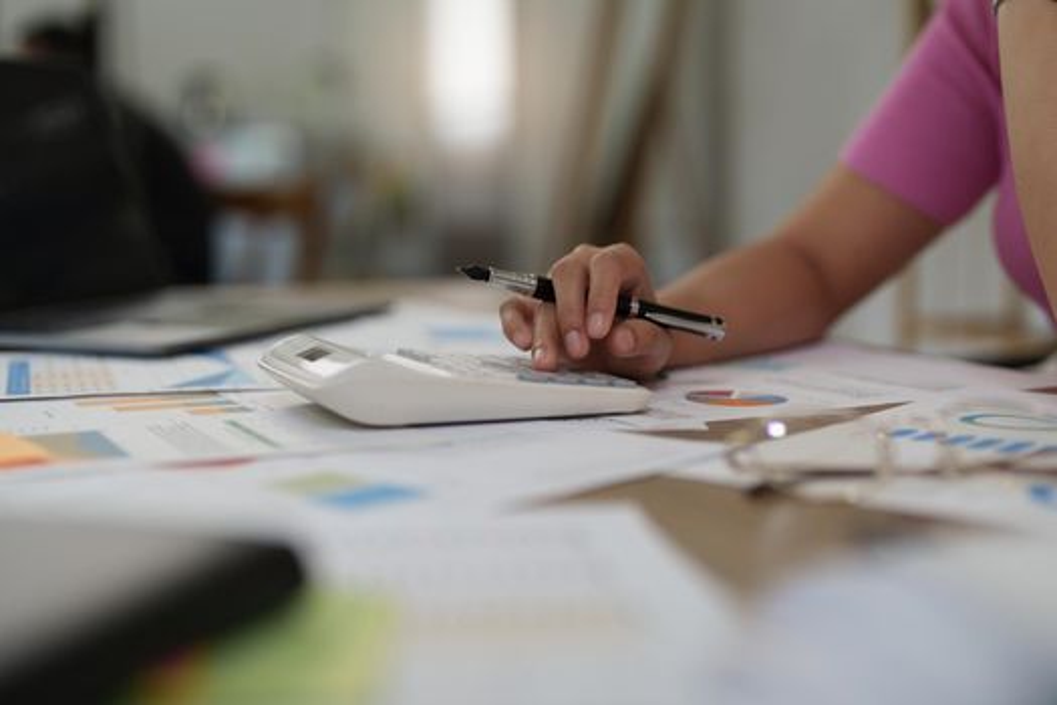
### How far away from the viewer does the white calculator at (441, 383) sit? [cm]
72.2 cm

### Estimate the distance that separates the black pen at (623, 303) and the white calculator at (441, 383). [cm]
14.9 cm

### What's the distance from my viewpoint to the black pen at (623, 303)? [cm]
83.9 cm

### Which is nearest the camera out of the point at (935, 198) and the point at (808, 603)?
the point at (808, 603)

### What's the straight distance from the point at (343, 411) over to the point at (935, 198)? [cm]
47.8 cm

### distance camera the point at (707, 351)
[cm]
93.3 cm

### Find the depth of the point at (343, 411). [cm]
72.2 cm

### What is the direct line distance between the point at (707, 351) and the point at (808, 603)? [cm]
41.0 cm

